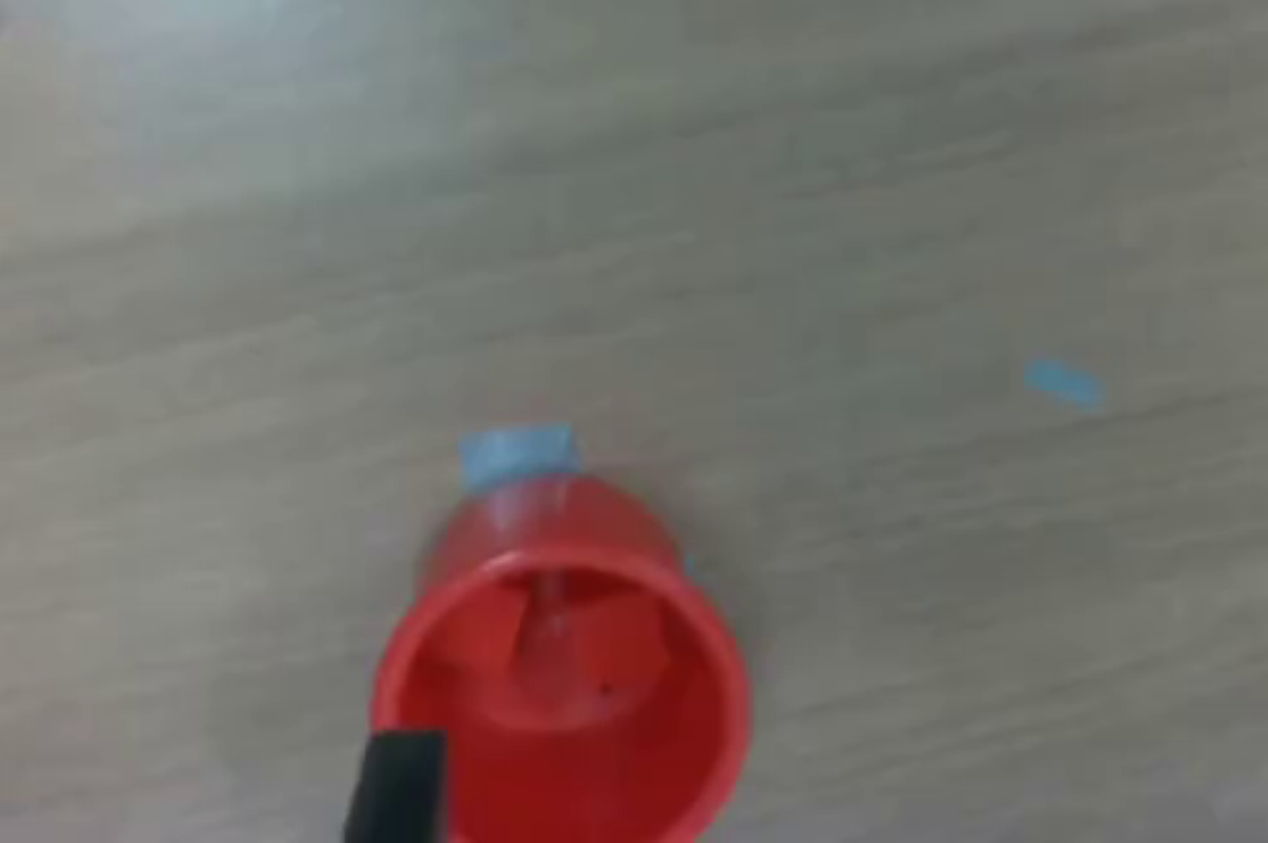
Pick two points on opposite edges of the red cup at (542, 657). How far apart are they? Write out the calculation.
Real size ≈ 8.9 cm
Edge pixels: (384, 657), (742, 657)
Size in pixels = 742 − 384 = 358 px
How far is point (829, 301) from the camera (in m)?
0.453
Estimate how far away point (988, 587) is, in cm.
47.4
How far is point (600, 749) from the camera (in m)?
0.458
